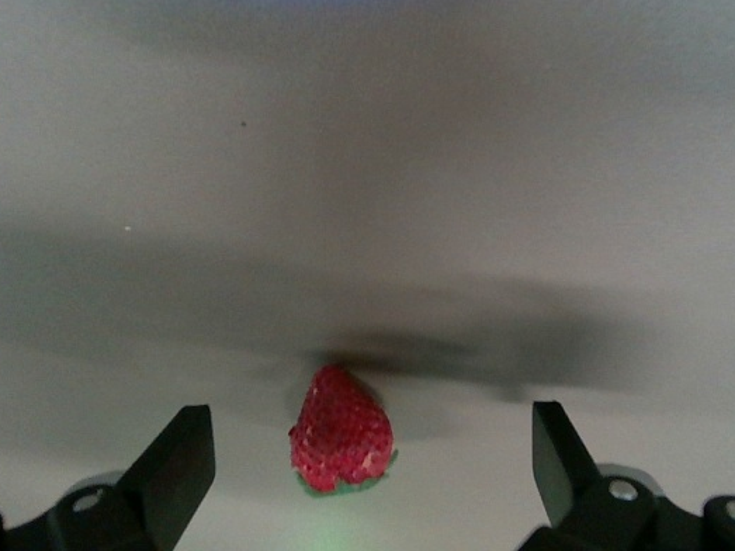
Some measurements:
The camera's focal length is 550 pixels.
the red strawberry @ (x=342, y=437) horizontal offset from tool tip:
left: 0.4 in
